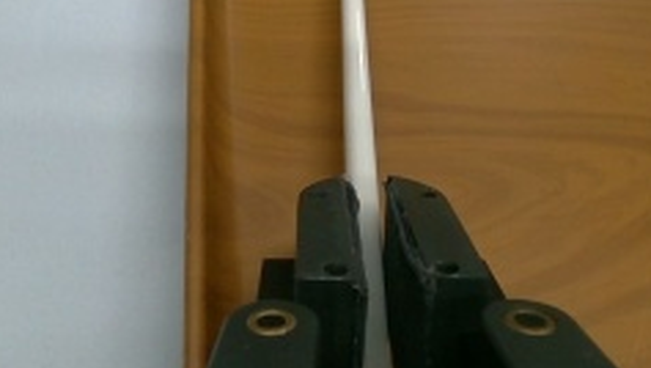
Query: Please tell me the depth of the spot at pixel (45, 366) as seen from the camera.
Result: 3.8 inches.
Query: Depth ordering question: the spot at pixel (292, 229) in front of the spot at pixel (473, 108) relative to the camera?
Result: Yes.
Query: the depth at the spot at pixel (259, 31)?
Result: 5.7 inches.
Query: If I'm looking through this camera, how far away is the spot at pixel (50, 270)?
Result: 4.2 inches.
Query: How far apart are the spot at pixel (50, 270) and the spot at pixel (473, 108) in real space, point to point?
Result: 3.9 inches.
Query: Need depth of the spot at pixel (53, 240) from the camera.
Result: 4.3 inches.
